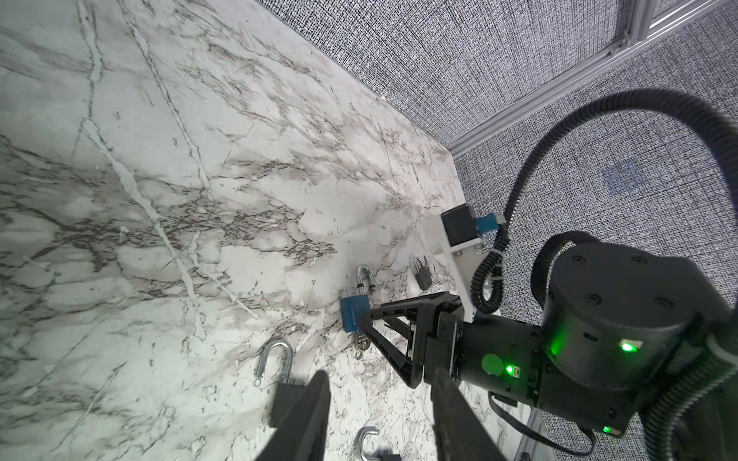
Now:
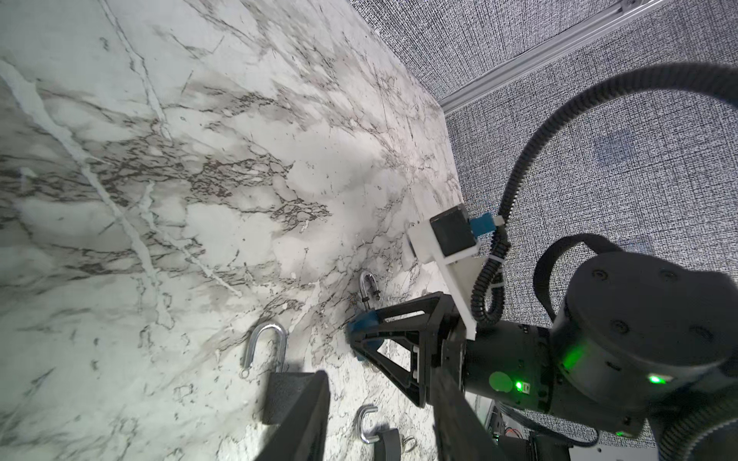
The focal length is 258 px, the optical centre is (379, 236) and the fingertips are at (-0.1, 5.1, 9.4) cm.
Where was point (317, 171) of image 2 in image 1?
[325, 216]
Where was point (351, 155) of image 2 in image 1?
[357, 201]
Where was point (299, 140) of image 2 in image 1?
[310, 193]
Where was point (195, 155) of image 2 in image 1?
[229, 210]
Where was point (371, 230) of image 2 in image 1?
[375, 264]
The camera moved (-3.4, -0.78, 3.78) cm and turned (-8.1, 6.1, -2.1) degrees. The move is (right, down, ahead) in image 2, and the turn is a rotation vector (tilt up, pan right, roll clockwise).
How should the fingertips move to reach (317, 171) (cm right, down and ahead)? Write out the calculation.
Same point in image 1: (325, 216)
Lens distortion: small
With the camera's turn undone = (325, 216) rotated by (8.1, -6.1, 2.1) degrees = (295, 175)
Parallax in x = 295 - 317 = -22 px
Pixels from centre = 295 - 379 = -84 px
Depth = (focal length * move right - pixels from centre * move ahead) / parallax = (258 * (-3.4) - (-84) * 3.78) / (-22) = (-877.2 - (-317.52)) / (-22) = -559.68 / (-22) = 25.4 cm
Right of the camera ~ -6.1 cm
Down from the camera ~ -6.0 cm
From the fingertips = (right, down, depth) - fingertips = (-6.1, -6.0, 25.4) - (-0.1, 5.1, 9.4) = (-6.0, -11.1, 16.0) cm
Is that point where the fingertips would close? no
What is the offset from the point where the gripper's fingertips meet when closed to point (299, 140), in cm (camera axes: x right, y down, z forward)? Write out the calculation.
Same point in image 1: (310, 193)
Lens distortion: small
With the camera's turn undone = (310, 193) rotated by (8.1, -6.1, 2.1) degrees = (279, 149)
Parallax in x = 279 - 299 = -20 px
Pixels from centre = 279 - 379 = -100 px
Depth = (focal length * move right - pixels from centre * move ahead) / parallax = (258 * (-3.4) - (-100) * 3.78) / (-20) = (-877.2 - (-378)) / (-20) = -499.2 / (-20) = 25.0 cm
Right of the camera ~ -7.8 cm
Down from the camera ~ -8.6 cm
From the fingertips = (right, down, depth) - fingertips = (-7.8, -8.6, 25.0) - (-0.1, 5.1, 9.4) = (-7.7, -13.7, 15.6) cm
Is that point where the fingertips would close? no
